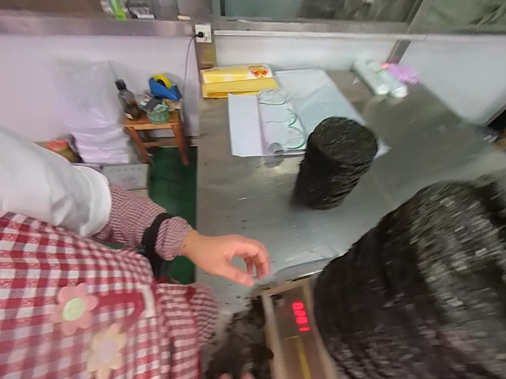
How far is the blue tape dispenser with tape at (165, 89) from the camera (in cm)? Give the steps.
Opposite edges: (149, 77), (179, 100)
Physical size: about 24.6 cm
Size in the image = sqrt((179 - 149)^2 + (100 - 77)^2) = 38 px
Focal length: about 220 px
Distance = focal length * physical size / size in the image = 220 * 24.6 / 38 = 142.4 cm
